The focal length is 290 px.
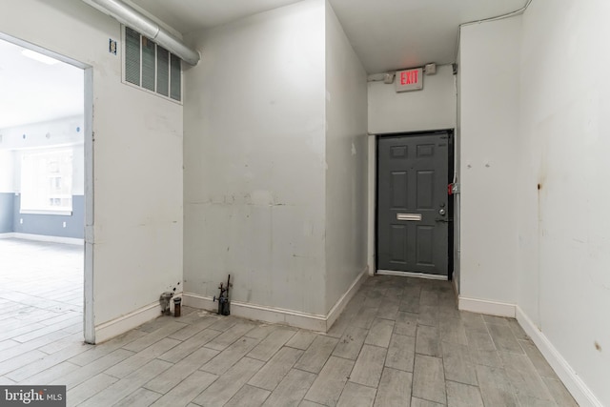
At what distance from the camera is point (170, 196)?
307cm

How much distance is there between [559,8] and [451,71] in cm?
205

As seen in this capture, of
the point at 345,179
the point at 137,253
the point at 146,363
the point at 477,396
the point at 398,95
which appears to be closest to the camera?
the point at 477,396

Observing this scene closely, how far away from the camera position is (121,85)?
256 cm

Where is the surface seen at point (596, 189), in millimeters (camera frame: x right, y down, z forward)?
(1620, -80, 1605)

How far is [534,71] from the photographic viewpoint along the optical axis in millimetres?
2490

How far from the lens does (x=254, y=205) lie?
286 cm

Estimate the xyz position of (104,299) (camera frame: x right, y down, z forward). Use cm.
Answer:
(-169, 81, 242)

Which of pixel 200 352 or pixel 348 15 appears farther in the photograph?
pixel 348 15

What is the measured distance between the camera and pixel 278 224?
2766mm

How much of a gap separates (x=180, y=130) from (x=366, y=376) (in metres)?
2.93

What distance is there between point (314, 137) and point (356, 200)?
4.79ft

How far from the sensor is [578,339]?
175 cm

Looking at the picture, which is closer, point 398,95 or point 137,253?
point 137,253

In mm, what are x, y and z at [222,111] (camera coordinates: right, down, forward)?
(-856, -960, 2996)

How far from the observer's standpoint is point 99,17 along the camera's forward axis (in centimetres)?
240

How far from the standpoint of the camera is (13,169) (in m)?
8.33

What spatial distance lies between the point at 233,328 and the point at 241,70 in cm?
250

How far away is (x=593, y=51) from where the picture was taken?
1640mm

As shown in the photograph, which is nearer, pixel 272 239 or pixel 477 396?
pixel 477 396

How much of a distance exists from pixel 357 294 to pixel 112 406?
2642 millimetres

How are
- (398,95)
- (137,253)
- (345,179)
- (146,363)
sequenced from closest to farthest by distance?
(146,363)
(137,253)
(345,179)
(398,95)

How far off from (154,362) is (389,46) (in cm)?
401
